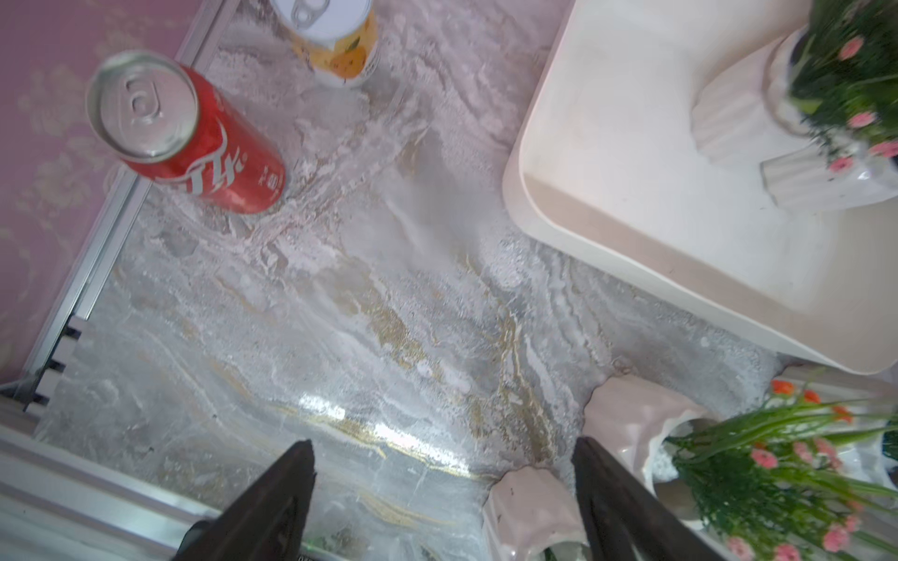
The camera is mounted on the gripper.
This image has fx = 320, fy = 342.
Query: Pretend the robot grabs the orange can located at (339, 43) and brings it to the red can located at (194, 140). Does the gripper carry it left or right in the frame?
Result: left
Query: Relative to the photo, should the red can located at (194, 140) be pushed down or up so it arrives at the orange can located at (339, 43)?
Result: up
Query: Robot gripper fingers open to 1 inch: is the red can located at (194, 140) too wide to fit between them?
Result: yes
